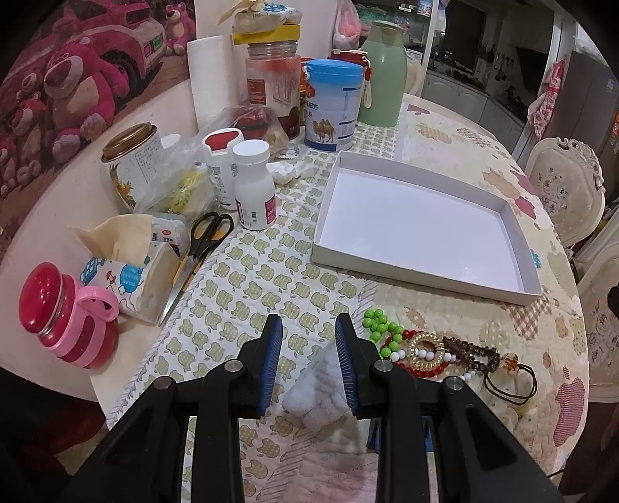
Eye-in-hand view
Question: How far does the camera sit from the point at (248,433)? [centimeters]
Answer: 16.7

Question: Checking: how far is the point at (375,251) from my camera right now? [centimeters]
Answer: 28.4

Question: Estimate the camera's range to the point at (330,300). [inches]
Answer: 9.8

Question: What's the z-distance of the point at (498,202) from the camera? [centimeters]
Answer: 33.6

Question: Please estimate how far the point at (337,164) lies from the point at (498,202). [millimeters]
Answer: 317

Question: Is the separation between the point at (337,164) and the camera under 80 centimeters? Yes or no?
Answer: yes

